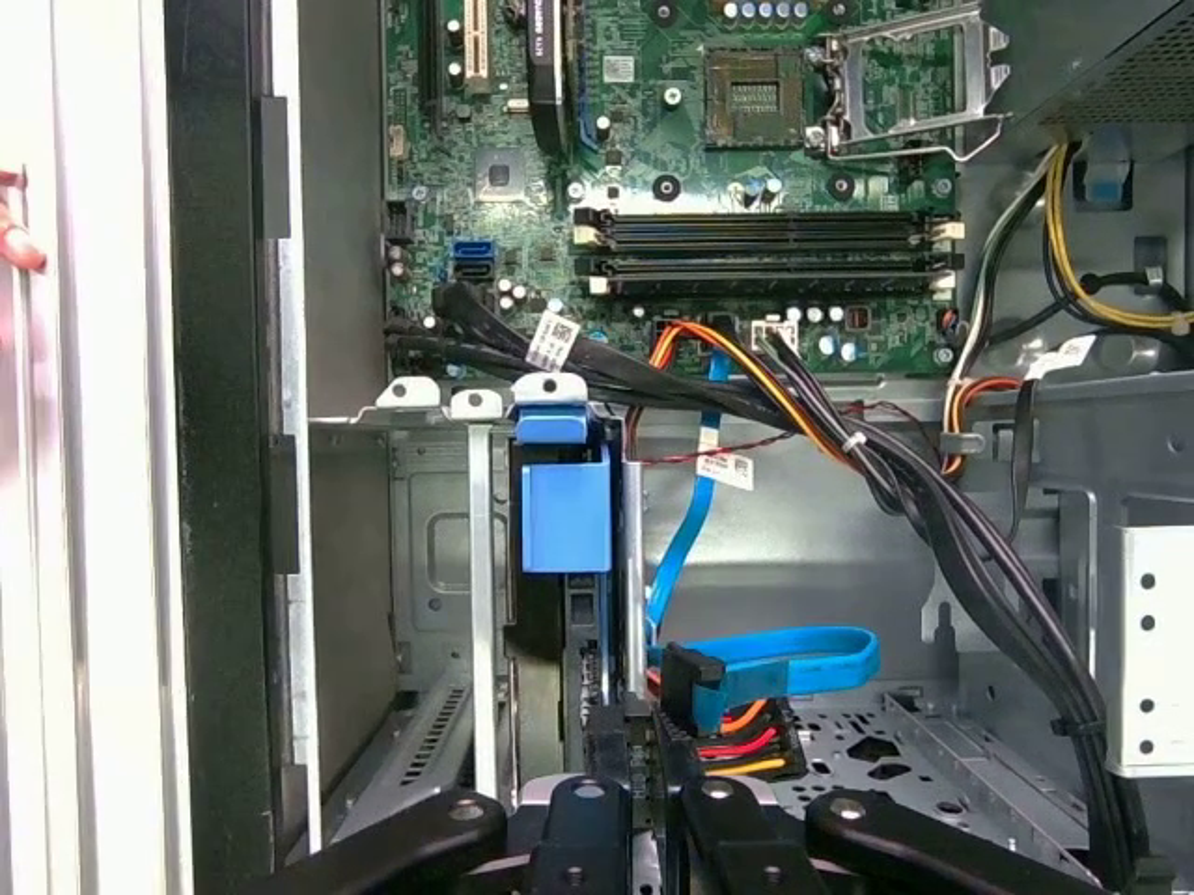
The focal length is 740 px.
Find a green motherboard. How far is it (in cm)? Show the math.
Pixel: (694, 94)
Edges: (387, 188), (954, 188)
Size in the image = 954 - 387 = 567 px
Physical size ~ 24.3 cm
Distance = focal length * physical size / size in the image = 740 * 24.3 / 567 = 31.7 cm
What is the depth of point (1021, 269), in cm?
32.5
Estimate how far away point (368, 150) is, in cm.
29.4
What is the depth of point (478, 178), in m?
0.316
